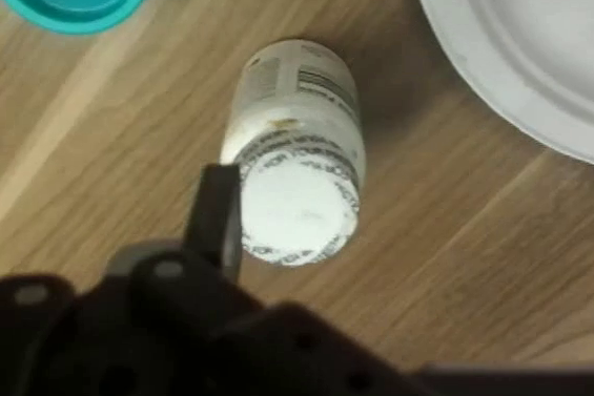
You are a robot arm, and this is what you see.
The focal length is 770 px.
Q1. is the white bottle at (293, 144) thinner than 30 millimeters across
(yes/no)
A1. No

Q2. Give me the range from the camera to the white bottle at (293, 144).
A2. 0.218 meters

